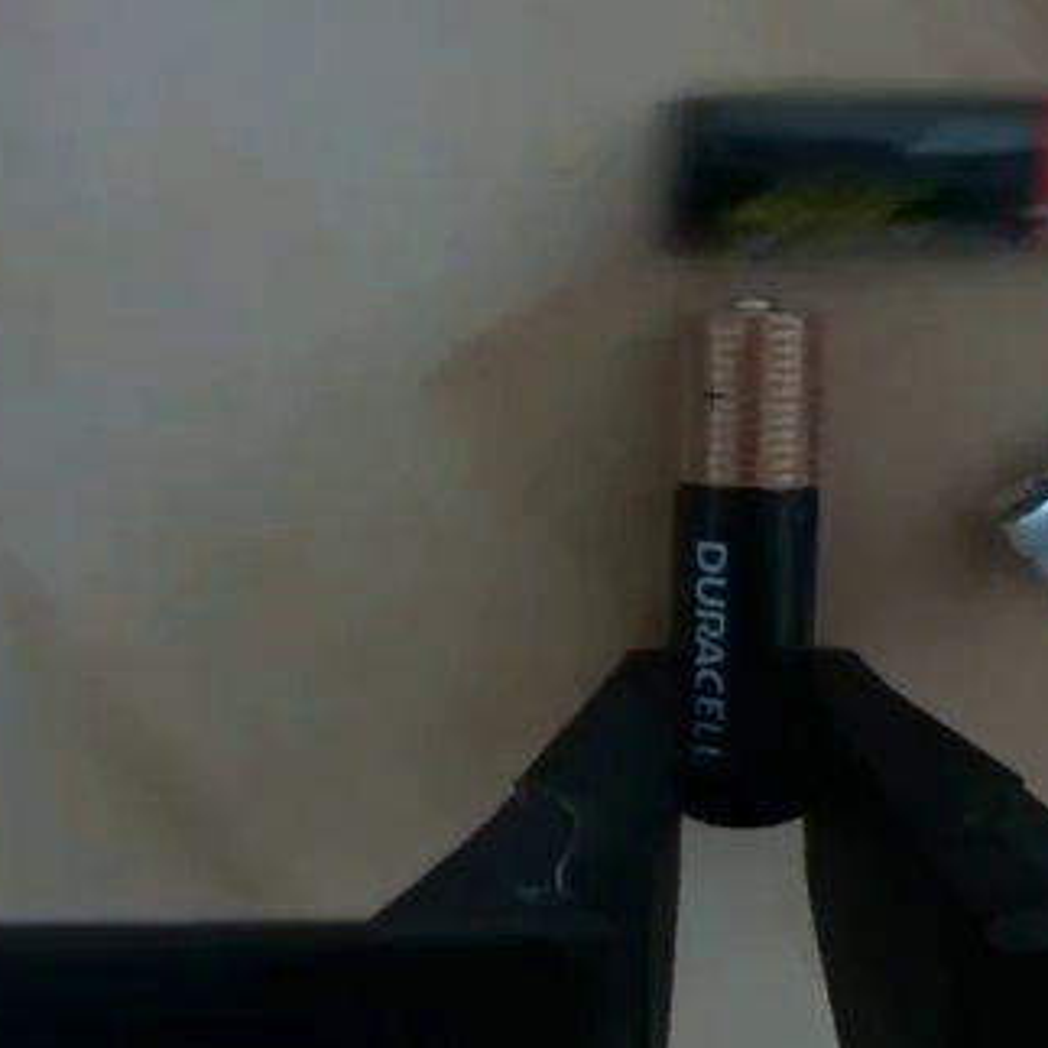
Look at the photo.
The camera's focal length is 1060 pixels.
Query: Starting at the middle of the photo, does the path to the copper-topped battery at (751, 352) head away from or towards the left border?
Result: away from
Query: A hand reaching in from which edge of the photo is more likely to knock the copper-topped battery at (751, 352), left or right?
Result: right
